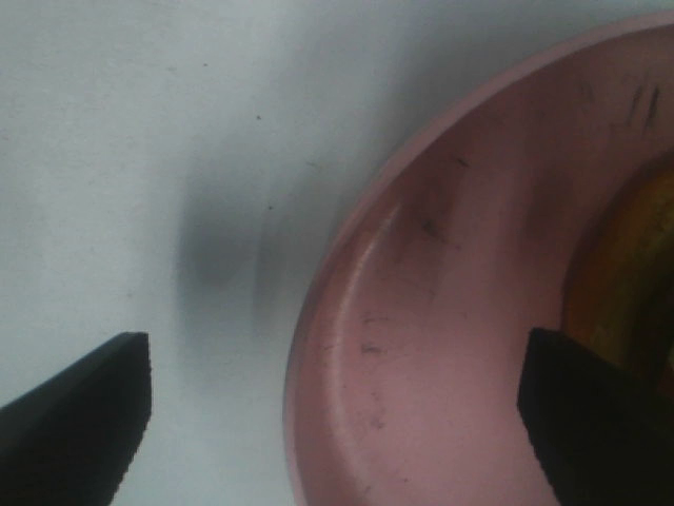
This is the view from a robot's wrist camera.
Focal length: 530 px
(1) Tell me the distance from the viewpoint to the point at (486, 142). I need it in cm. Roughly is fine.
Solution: approximately 14 cm
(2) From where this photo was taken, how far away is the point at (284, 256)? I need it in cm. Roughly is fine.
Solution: approximately 15 cm
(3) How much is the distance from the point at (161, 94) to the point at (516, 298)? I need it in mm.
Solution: approximately 113 mm
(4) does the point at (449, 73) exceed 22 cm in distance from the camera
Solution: no
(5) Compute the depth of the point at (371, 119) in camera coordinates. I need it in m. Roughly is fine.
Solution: approximately 0.14 m
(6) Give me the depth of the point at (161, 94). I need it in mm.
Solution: approximately 132 mm
